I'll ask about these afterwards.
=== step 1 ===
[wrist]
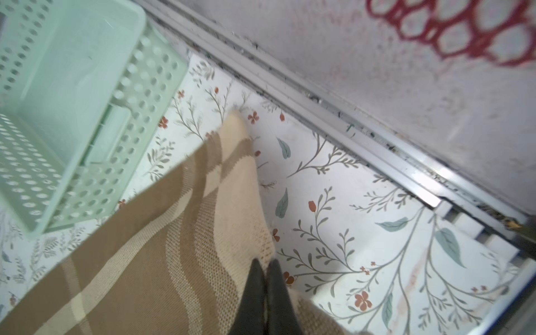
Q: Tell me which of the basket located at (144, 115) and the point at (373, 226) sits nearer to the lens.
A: The point at (373, 226) is nearer the lens.
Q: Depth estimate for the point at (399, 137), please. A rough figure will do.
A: The depth is 0.23 m.
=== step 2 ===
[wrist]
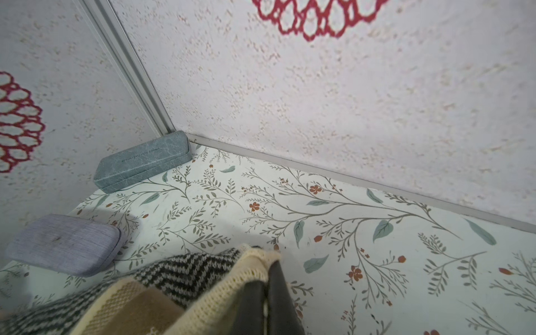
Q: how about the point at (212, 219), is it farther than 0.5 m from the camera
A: no
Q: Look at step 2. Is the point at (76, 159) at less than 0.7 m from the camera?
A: yes
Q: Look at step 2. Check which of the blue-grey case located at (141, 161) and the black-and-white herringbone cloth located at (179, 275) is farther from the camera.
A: I'd go with the blue-grey case.
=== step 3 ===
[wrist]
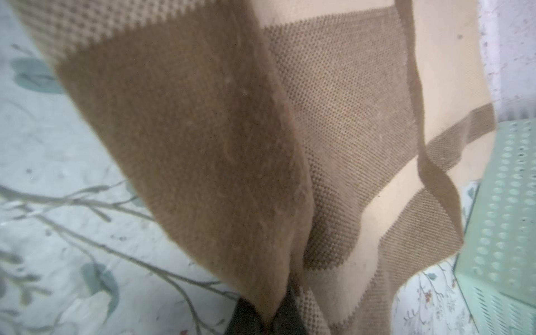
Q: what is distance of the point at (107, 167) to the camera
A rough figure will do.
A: It's roughly 0.07 m from the lens.
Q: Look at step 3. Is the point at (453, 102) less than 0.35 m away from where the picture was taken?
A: yes
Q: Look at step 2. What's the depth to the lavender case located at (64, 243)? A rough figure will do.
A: It's about 0.24 m away.
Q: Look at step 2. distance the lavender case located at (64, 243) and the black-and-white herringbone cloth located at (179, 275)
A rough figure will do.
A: It comes to 0.18 m.
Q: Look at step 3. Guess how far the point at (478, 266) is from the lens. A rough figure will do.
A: About 0.24 m.
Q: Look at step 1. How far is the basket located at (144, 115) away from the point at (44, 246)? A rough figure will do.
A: ~0.29 m
